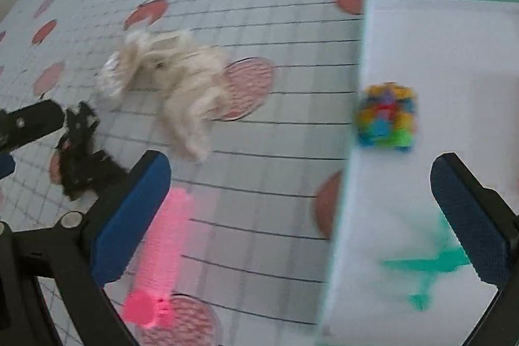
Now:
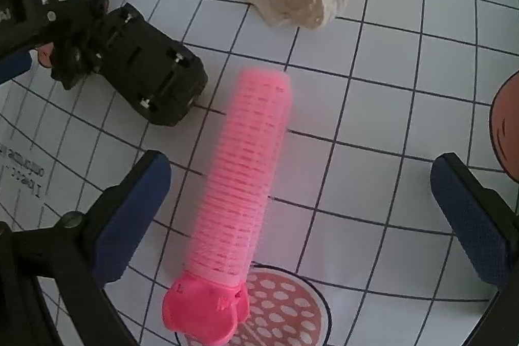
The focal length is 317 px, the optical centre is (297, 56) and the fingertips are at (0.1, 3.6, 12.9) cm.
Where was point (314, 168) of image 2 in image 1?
[204, 239]
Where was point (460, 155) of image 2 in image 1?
[290, 230]
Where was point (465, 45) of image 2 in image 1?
[297, 159]
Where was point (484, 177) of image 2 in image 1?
[305, 243]
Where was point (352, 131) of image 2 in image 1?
[224, 218]
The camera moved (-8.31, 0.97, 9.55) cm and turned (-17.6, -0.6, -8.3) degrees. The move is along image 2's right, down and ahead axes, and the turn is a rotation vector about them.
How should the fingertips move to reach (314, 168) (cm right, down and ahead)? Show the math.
Match in image 1: (204, 239)
Lens distortion: too large to triangulate
Depth by eye ≈ 12.4 cm
Right of the camera ≈ 0.7 cm
Down from the camera ≈ 4.6 cm
From the fingertips = (right, down, depth) − fingertips = (0.7, 4.6, 12.4) − (0.1, 3.6, 12.9) = (0.6, 1.0, -0.5) cm
Between the fingers? yes
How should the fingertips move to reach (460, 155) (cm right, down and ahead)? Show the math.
Match in image 1: (290, 230)
Lens distortion: too large to triangulate
Depth by eye ≈ 11.7 cm
Right of the camera ≈ 6.9 cm
Down from the camera ≈ 4.2 cm
From the fingertips = (right, down, depth) − fingertips = (6.9, 4.2, 11.7) − (0.1, 3.6, 12.9) = (6.8, 0.6, -1.2) cm
Between the fingers? no
